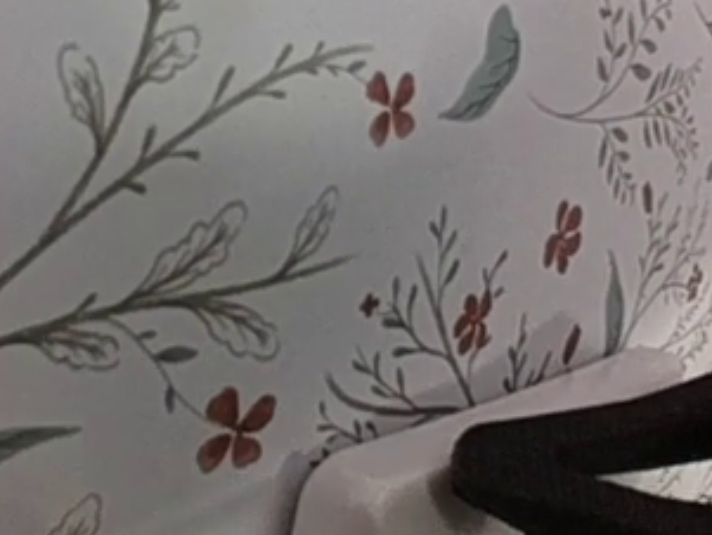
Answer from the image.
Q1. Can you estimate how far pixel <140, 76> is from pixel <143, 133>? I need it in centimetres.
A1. 0.7 centimetres.

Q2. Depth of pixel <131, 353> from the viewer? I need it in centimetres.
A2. 9.8 centimetres.

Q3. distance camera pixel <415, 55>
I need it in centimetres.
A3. 12.6 centimetres.

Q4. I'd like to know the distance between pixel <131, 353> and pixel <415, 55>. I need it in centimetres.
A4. 6.5 centimetres.

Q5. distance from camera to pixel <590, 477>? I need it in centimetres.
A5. 11.7 centimetres.

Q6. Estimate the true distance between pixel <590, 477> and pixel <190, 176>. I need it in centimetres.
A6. 7.3 centimetres.

